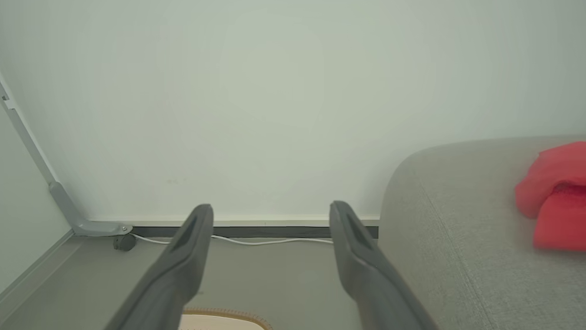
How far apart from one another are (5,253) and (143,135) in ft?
1.596

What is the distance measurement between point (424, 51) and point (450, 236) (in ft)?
1.358

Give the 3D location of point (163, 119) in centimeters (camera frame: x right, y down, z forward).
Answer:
(-33.7, -11.7, 73.6)

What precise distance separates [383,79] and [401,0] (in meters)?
0.144

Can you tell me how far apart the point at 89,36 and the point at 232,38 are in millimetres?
347

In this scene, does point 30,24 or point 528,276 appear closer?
point 528,276

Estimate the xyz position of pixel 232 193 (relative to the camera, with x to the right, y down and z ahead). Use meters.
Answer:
(-0.175, 0.082, 0.827)

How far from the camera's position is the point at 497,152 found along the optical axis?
1.494 ft

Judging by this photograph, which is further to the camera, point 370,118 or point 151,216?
point 151,216

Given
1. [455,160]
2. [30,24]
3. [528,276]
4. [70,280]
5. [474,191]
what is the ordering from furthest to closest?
[70,280] > [30,24] > [455,160] > [474,191] > [528,276]

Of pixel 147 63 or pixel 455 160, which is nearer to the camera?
pixel 455 160

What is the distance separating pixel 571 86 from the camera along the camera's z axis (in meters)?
0.610

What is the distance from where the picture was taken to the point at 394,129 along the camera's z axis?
2.277ft

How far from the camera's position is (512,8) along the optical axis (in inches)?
22.07

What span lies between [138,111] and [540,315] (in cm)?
81.9

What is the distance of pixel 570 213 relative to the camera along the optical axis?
0.849 ft

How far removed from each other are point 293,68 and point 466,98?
0.370m

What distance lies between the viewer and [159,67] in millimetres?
673

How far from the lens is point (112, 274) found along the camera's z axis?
0.790 meters

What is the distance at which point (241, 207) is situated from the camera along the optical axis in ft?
2.779

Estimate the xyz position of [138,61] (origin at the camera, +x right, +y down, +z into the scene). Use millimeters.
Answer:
(-366, -245, 670)

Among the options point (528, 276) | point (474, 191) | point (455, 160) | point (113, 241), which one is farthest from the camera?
point (113, 241)

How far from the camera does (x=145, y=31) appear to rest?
2.096 ft
